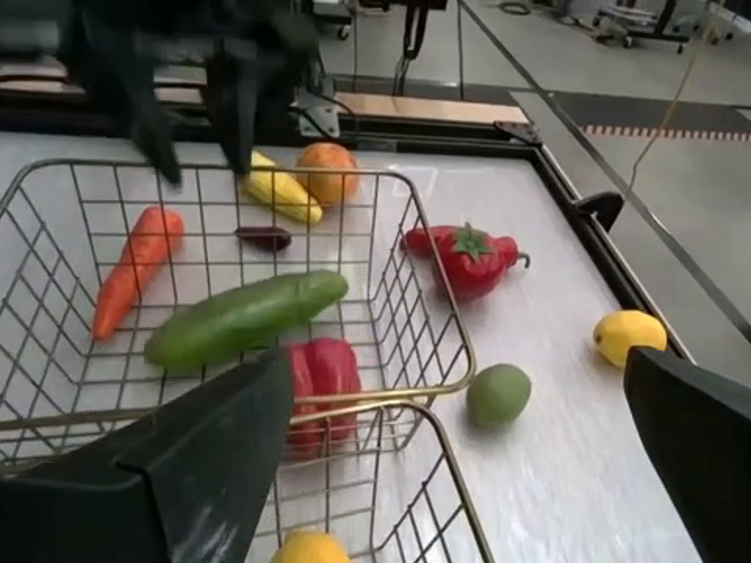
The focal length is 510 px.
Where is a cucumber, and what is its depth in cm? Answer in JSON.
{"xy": [244, 319], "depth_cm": 38.7}
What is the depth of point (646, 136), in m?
3.10
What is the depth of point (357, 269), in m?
0.51
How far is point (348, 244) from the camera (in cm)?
53.7
